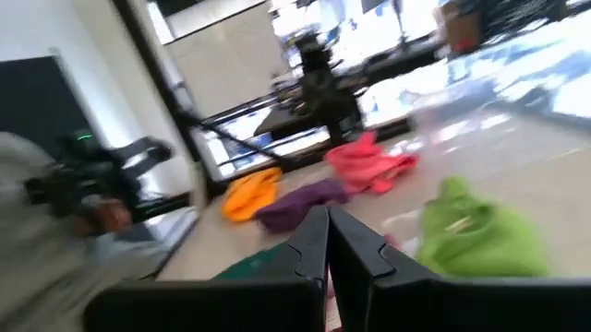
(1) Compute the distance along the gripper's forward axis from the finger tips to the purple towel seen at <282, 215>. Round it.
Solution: Roughly 31 centimeters
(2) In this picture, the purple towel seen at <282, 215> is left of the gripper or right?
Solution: Left
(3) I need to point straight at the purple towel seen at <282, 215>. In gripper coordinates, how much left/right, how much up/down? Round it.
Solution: 4 centimeters left, 18 centimeters down
